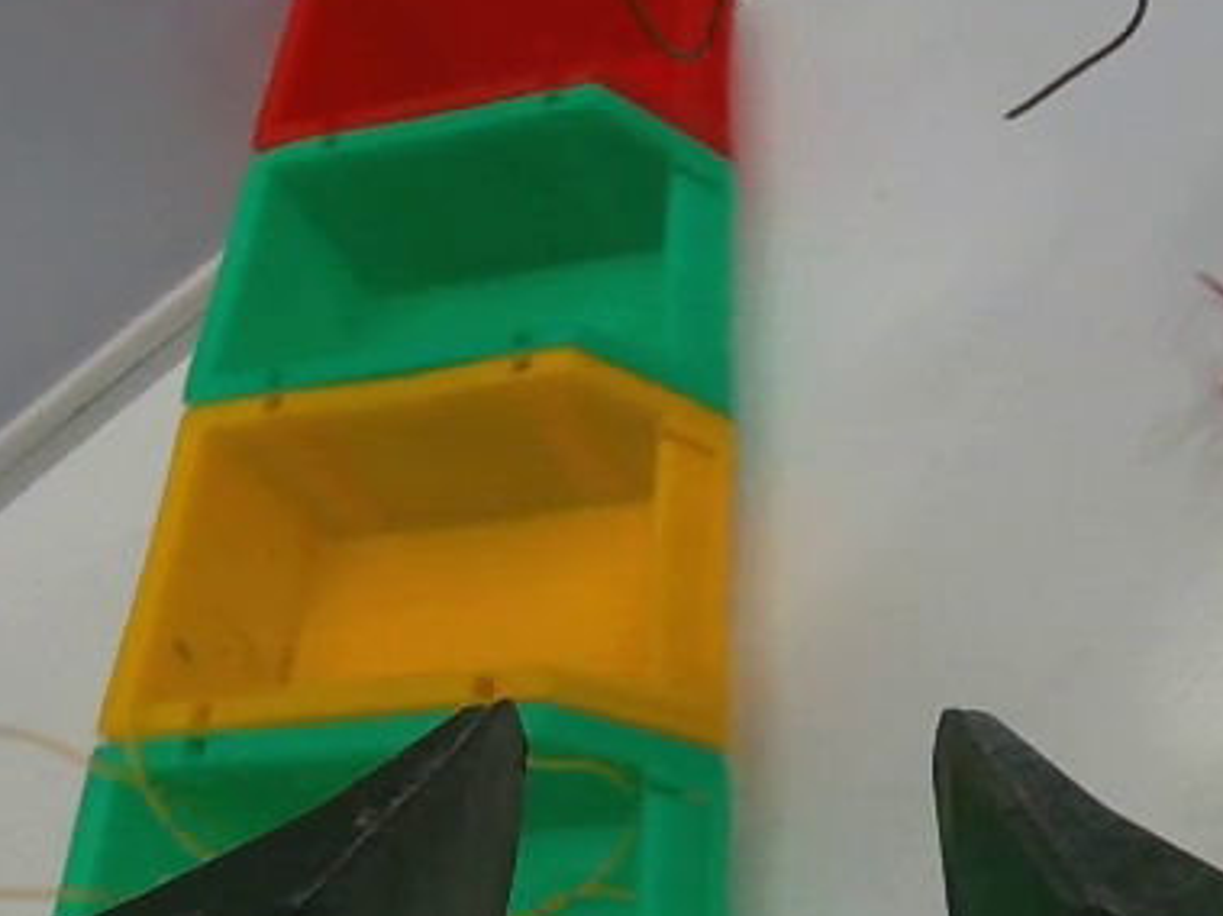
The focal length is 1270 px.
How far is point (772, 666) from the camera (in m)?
0.42
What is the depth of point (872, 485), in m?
0.44
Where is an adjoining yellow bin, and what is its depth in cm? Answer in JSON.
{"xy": [501, 527], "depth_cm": 46.4}
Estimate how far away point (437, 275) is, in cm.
52.2
